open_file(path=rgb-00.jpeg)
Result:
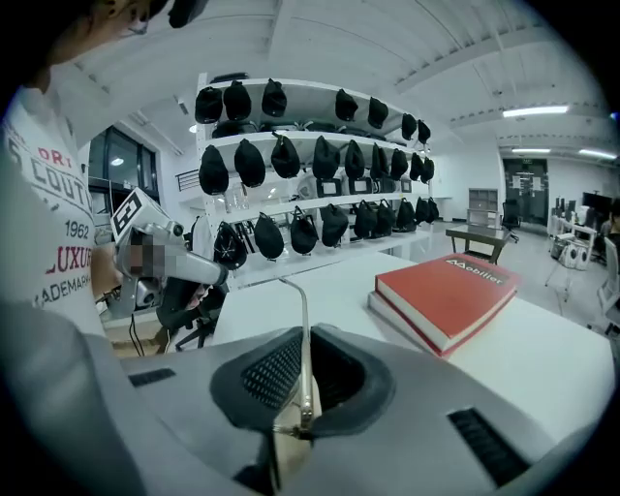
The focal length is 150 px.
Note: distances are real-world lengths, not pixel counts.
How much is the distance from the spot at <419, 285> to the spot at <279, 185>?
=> ~241.4 inches.
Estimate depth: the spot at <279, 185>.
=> ~215.9 inches.
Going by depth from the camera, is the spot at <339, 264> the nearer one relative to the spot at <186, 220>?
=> Yes.
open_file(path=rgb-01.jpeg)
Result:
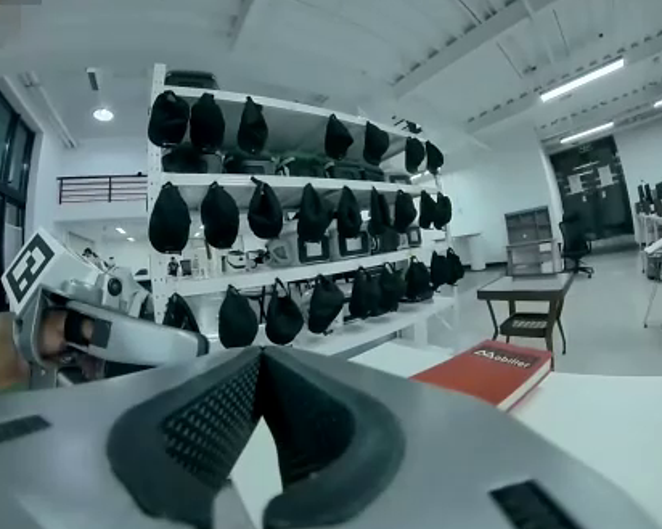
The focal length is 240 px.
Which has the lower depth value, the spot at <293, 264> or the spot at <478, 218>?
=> The spot at <293, 264>.
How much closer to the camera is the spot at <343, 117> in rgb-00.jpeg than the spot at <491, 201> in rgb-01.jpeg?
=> 144.1 inches.
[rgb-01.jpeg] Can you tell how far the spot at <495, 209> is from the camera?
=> ~172.8 inches.
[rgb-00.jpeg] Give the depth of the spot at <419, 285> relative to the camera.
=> ~7.8 inches.
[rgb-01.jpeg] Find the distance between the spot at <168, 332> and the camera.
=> ~5.5 inches.
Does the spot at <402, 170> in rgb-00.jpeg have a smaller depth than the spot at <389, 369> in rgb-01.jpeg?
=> No.
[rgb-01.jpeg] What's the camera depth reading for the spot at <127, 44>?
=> ~37.7 inches.
